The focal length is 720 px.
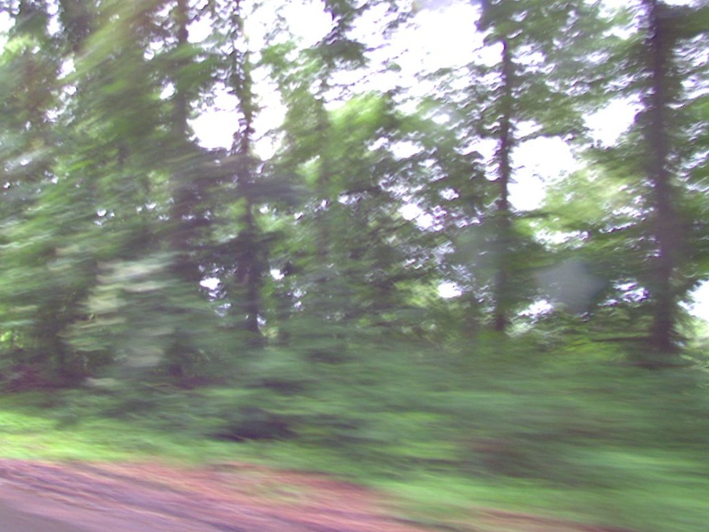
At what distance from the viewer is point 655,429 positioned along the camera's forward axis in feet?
23.9

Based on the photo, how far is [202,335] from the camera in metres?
8.01

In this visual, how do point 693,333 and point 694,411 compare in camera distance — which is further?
point 693,333

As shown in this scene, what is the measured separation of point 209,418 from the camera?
9889mm

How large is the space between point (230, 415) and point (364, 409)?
1742mm

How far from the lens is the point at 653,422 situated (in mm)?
7431

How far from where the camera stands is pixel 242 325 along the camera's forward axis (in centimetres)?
973

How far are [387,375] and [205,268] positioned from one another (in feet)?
11.3

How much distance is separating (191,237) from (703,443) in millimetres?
7521

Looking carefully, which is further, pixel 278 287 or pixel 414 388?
pixel 278 287

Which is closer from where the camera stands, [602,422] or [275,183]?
[602,422]

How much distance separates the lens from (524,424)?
7.50 metres

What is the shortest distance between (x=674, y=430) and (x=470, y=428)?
1897 millimetres

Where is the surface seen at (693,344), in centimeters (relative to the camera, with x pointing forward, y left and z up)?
(1210, -500, -118)

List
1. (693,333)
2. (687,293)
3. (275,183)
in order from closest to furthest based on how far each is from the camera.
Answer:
1. (275,183)
2. (687,293)
3. (693,333)

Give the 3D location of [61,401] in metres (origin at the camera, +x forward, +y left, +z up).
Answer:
(11.91, 5.13, -2.32)

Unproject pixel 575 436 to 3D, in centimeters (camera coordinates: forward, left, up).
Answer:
(815, -228, -176)

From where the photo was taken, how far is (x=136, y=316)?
363 inches

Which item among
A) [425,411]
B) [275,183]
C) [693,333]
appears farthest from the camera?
[693,333]

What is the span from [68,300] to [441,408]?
21.0 feet

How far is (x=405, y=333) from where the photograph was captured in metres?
12.5

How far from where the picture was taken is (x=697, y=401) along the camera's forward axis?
381 inches

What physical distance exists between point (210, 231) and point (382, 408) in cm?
368
